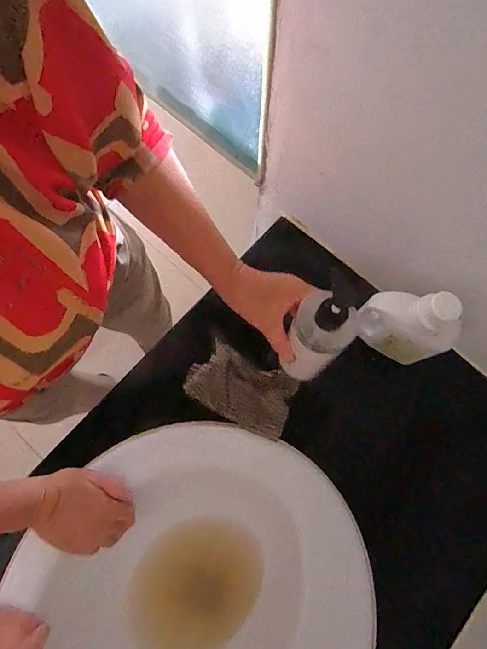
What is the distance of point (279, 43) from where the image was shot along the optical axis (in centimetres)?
38.2

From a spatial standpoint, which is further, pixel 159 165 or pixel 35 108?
pixel 159 165

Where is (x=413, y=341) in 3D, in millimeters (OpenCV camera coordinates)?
(216, 21, 468)

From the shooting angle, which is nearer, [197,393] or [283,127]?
[283,127]

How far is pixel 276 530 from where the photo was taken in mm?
540

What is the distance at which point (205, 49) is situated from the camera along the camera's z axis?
18.15 inches

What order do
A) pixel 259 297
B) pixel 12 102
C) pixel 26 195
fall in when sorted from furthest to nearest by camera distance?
1. pixel 259 297
2. pixel 26 195
3. pixel 12 102

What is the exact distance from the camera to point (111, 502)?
479mm

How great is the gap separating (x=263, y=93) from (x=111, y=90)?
277 mm

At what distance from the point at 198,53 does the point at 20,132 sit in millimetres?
386

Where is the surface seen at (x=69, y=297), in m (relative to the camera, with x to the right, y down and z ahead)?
(-0.133, -0.021, 0.282)

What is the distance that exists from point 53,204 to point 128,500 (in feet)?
1.320

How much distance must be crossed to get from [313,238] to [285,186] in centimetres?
9.6

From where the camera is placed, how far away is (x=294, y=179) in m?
0.542

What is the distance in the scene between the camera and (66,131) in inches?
8.30

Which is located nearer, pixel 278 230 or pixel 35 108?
pixel 35 108

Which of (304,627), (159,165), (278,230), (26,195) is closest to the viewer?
(26,195)

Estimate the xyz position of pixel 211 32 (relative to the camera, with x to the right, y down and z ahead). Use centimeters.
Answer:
(-3.7, -34.3, 43.5)

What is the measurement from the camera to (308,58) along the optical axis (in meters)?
0.380

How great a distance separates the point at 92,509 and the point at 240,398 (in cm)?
23.6

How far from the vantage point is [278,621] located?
50.7cm

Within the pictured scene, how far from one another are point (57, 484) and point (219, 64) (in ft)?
1.848

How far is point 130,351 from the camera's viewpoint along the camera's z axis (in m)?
1.275
